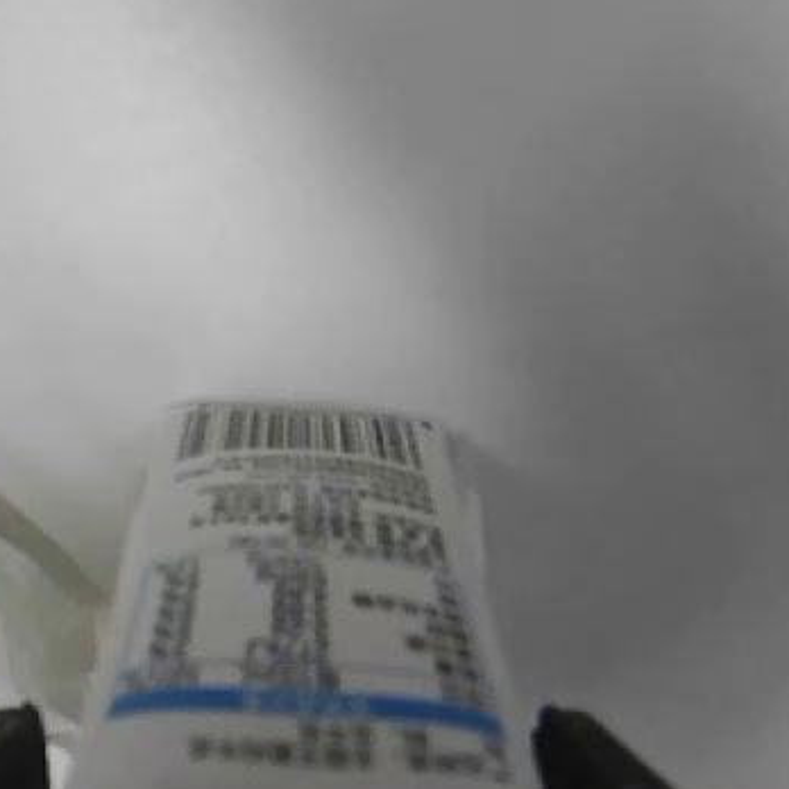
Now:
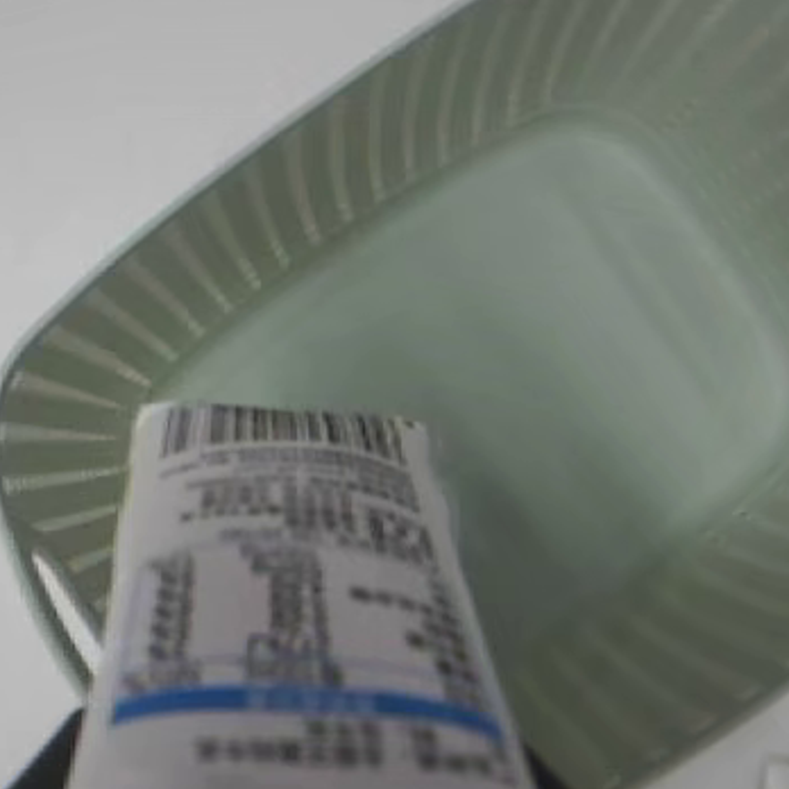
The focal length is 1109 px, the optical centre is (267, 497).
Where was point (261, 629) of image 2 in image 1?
moved
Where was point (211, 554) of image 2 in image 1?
moved
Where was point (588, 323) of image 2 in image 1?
out of view
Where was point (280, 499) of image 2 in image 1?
moved
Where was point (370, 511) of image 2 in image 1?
moved
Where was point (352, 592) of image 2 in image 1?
moved
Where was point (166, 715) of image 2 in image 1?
moved
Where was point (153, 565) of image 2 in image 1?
moved
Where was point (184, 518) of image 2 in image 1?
moved
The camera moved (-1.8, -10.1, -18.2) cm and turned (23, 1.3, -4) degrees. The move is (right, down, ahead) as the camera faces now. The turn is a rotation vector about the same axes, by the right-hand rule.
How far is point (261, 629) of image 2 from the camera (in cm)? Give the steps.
Same point in image 1: it moved, so can't triangulate
Depth by eye ~ 9.4 cm
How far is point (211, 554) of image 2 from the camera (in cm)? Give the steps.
Same point in image 1: it moved, so can't triangulate
Depth by eye ~ 10.5 cm
